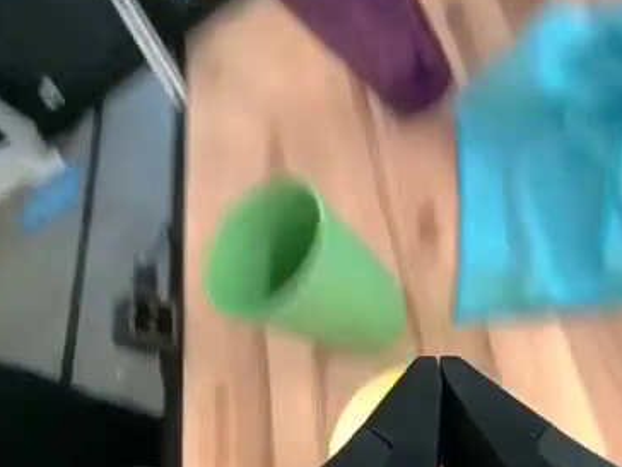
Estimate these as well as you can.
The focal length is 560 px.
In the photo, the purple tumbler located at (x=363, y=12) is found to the left of the gripper.
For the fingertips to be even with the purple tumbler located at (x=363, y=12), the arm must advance 301 millimetres.
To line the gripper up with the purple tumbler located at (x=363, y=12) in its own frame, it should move 29 millimetres left and 95 millimetres up.
